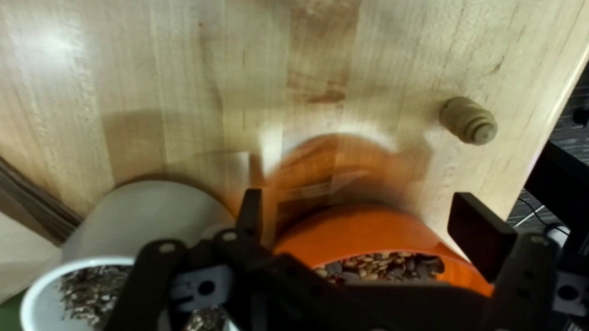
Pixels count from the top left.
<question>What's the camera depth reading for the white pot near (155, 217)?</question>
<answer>5.4 inches</answer>
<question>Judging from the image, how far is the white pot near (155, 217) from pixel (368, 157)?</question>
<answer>3.9 inches</answer>
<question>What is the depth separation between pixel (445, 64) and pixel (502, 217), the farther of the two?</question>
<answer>1.8 inches</answer>
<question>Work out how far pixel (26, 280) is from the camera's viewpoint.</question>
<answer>6.9 inches</answer>
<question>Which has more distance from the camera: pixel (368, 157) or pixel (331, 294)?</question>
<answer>pixel (368, 157)</answer>
